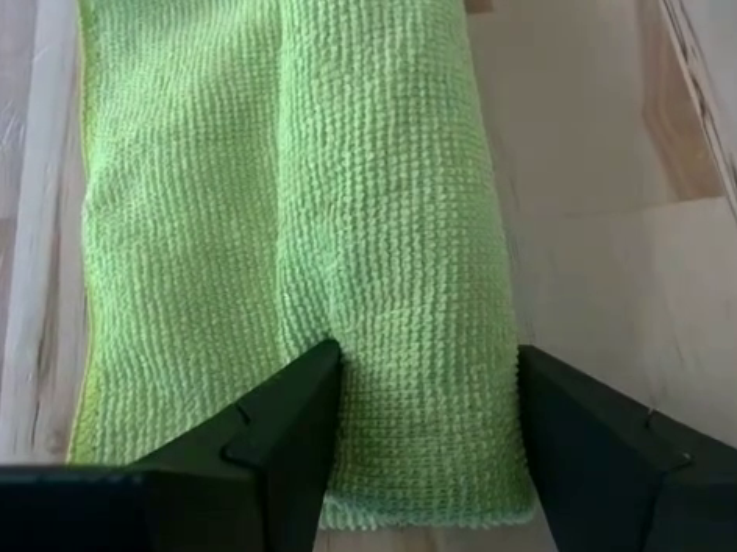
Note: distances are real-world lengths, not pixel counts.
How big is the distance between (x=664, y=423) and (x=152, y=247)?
0.105 m

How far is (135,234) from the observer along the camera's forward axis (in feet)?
0.381

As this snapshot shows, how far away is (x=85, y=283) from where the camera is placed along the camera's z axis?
0.405 ft

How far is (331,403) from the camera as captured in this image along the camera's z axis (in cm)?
9.2

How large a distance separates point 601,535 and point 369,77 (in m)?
0.090

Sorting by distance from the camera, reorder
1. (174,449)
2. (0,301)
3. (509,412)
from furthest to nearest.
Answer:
(0,301) → (509,412) → (174,449)

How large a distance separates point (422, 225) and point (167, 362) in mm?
62

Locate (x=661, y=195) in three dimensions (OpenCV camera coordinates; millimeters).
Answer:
(67, -19, 113)

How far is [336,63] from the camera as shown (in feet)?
0.340

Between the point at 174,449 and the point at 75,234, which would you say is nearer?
the point at 174,449

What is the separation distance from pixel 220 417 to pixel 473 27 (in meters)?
0.114

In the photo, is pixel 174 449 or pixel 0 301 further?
pixel 0 301

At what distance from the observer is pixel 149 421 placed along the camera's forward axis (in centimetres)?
10.9

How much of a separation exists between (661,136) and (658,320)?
0.045 meters

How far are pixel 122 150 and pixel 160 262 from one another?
30 mm

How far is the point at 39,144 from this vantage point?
0.440 feet

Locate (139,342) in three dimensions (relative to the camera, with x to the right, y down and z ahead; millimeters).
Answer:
(-50, 14, 111)

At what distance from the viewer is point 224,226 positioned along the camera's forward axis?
0.117 meters

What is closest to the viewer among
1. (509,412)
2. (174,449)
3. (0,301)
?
(174,449)

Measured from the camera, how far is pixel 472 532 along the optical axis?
0.337ft

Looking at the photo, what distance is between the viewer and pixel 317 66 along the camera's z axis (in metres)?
0.105

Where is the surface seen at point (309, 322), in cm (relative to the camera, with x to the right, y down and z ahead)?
(-1.2, 1.0, 10.5)
